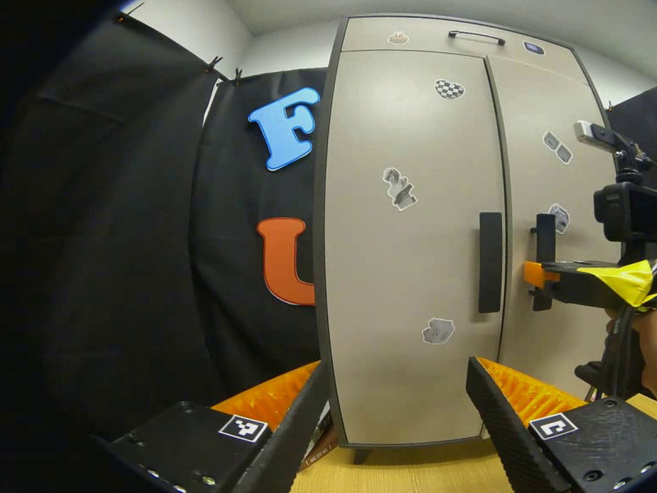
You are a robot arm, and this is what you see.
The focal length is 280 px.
Query: What's the distance to the spot at (440,145) from the camera position?
Result: 30.8 centimetres
Query: What's the distance to the beige shoe cabinet at (406,150) from the camera position?
Result: 31.8 centimetres
Query: What's the distance to the spot at (309,359) from the camera position?
Result: 76.2 centimetres
Query: What's the distance to the spot at (445,148) from the camera position?
Result: 30.7 centimetres
Query: What's the distance to the spot at (223,164) from the camera position?
Result: 82.4 centimetres
